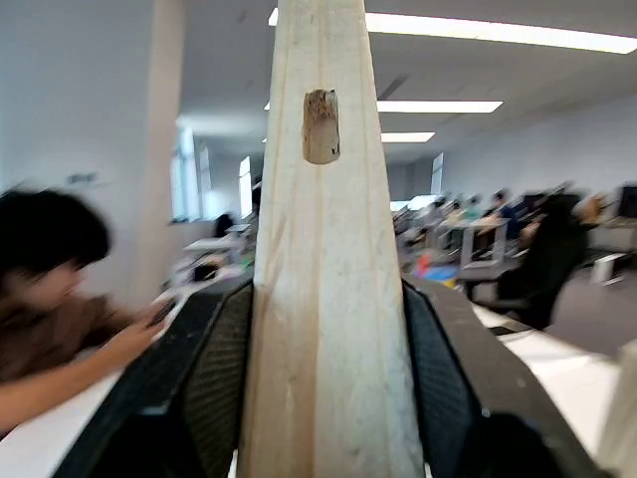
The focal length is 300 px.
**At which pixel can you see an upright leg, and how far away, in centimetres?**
(320, 198), 9.2 centimetres

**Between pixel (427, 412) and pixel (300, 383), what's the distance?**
I'd say 2.9 centimetres.

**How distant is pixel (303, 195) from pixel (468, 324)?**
It comes to 5.8 centimetres.

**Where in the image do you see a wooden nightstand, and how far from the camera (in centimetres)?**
There isn't a wooden nightstand in this view.

